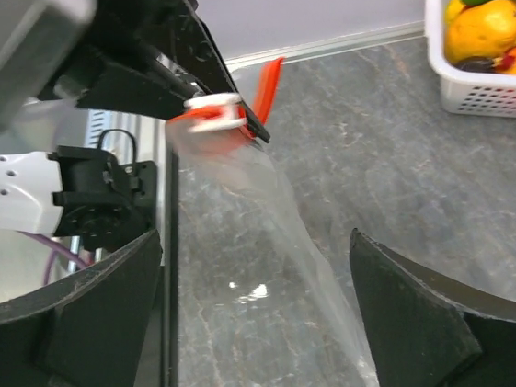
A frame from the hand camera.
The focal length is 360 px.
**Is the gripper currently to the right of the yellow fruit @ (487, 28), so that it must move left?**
Nope.

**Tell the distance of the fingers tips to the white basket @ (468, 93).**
Distance is 35.6 cm.

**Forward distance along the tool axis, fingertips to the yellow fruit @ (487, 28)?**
It's 30.9 cm.

